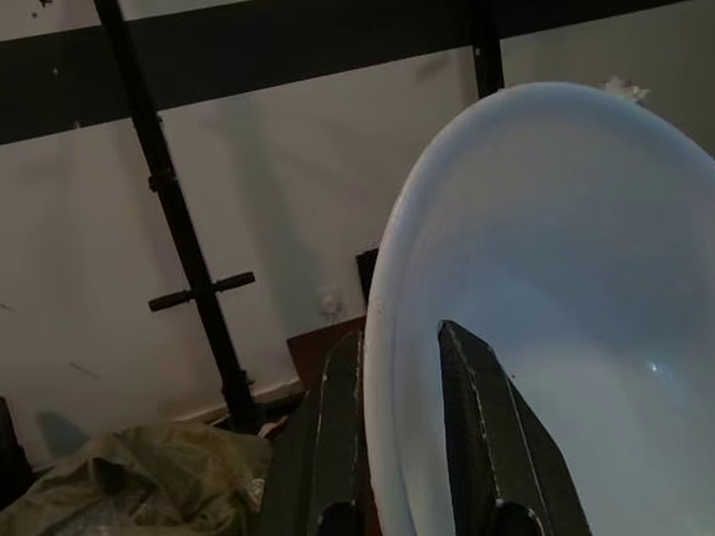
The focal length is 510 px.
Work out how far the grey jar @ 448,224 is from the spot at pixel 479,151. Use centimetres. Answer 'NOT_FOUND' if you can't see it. NOT_FOUND
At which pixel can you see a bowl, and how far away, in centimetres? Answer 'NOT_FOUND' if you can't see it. 581,331, 15.4 cm
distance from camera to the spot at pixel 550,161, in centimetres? Somewhere near 13.1 cm.
